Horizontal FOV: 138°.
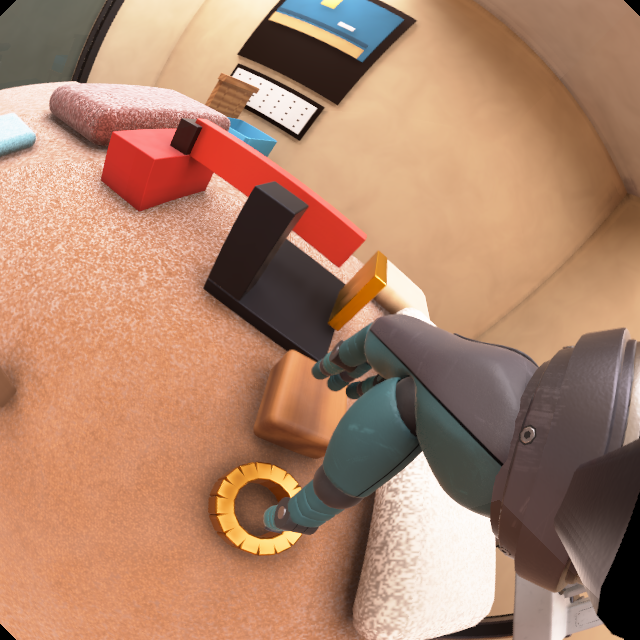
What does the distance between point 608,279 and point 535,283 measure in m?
0.779

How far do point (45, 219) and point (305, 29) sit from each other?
236.2cm

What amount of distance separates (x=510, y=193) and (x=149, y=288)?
240.9 centimetres

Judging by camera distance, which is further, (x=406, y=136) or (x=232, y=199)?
(x=406, y=136)

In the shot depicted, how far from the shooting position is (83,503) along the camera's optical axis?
4.10 inches

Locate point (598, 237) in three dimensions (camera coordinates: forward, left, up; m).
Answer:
(1.371, -2.532, 0.750)

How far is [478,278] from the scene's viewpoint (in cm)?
207.6

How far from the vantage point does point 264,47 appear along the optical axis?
4.340 ft

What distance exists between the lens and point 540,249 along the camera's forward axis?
5.720ft

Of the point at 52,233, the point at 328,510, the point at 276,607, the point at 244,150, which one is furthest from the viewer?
the point at 244,150

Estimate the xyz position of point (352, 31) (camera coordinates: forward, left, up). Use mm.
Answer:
(1134, -244, 2169)

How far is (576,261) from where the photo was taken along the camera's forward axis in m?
1.567

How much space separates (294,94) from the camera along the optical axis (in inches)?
61.42

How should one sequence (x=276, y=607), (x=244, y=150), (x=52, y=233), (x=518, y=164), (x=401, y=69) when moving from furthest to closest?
(x=518, y=164) → (x=401, y=69) → (x=244, y=150) → (x=52, y=233) → (x=276, y=607)

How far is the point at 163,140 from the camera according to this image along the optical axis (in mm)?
308

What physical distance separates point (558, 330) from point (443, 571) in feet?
7.301

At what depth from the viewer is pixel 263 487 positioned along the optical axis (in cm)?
20.6

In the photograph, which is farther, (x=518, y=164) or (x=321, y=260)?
(x=518, y=164)

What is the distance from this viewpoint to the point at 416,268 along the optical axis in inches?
86.23

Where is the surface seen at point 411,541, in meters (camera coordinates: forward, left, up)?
(0.171, -0.082, -0.199)

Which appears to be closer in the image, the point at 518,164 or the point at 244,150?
the point at 244,150

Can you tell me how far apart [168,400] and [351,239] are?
295mm

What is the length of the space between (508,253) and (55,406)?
2629 millimetres
